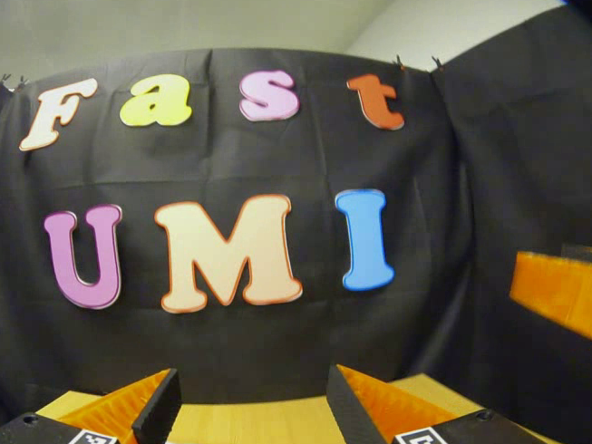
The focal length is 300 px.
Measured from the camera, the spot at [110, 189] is 67.2 centimetres away.
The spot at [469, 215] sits 84.7 centimetres from the camera.
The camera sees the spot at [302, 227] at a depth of 75.1 centimetres.
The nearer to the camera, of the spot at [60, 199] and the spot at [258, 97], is the spot at [60, 199].
